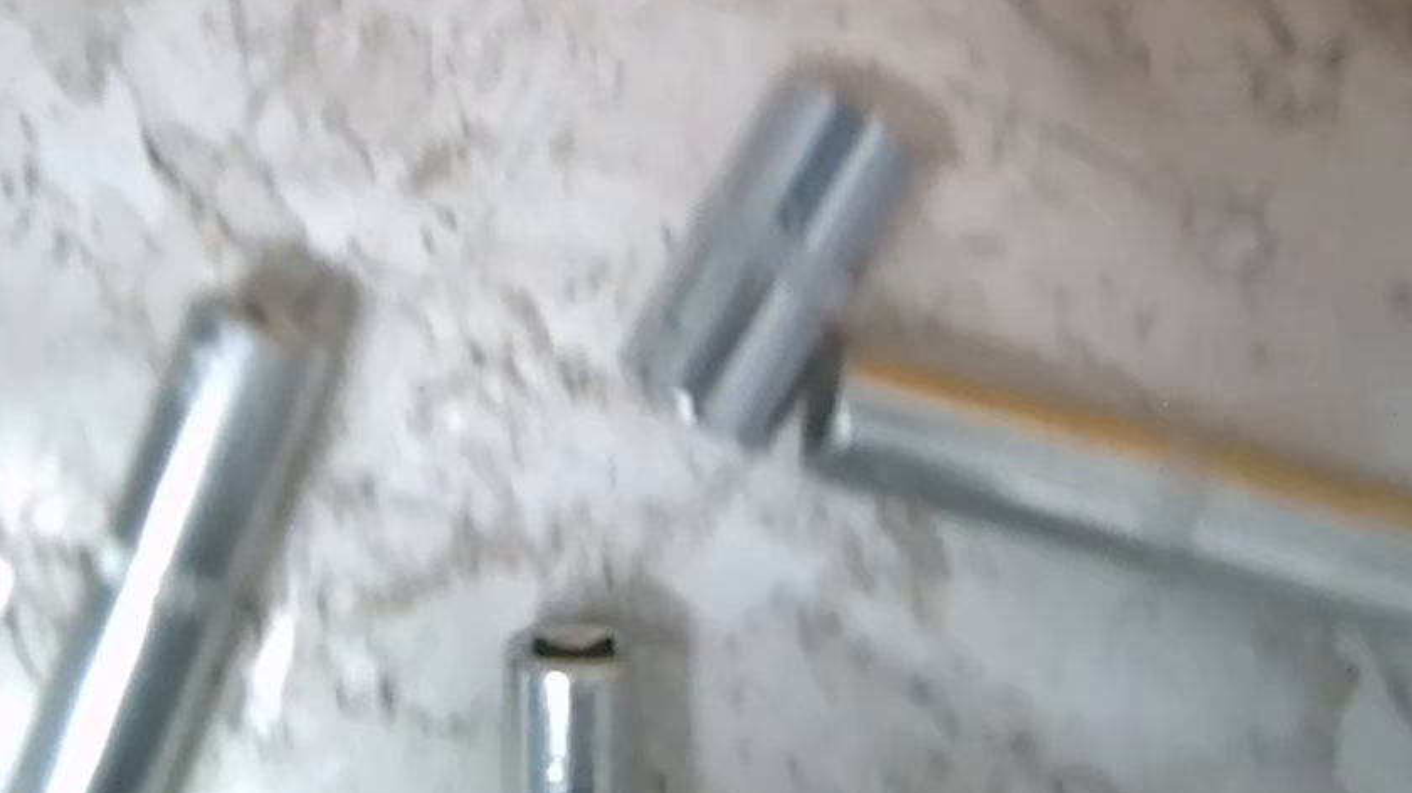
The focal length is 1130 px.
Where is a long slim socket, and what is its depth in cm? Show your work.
Position in the image: (1103, 481)
Edge pixels: (1112, 554), (1146, 421)
Apparent size = sqrt((1146 - 1112)^2 + (554 - 421)^2) = 137 px
Actual size: about 1.0 cm
Depth = focal length * actual size / apparent size = 1130 * 1.0 / 137 = 8.2 cm
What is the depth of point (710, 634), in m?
0.098
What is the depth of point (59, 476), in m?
0.100
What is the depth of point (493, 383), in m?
0.098
